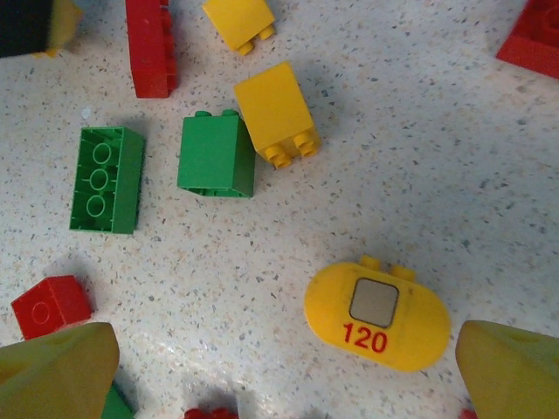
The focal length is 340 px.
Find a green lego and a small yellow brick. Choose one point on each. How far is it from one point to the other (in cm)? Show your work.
Green lego: at (216, 161), depth ≈ 17.5 cm
Small yellow brick: at (278, 120), depth ≈ 17.0 cm
Difference in the image plane ≈ 3.7 cm
Depth difference = 17.5 - 17.0 = 0.5 cm
Straight-line distance = sqrt(difference in the image plane^2 + depth difference^2) = sqrt(3.7^2 + 0.5^2) = 3.7 cm
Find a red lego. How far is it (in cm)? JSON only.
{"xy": [55, 305], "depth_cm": 19.9}
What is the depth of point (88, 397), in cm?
8.2
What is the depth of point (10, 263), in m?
0.239
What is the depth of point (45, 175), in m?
0.240
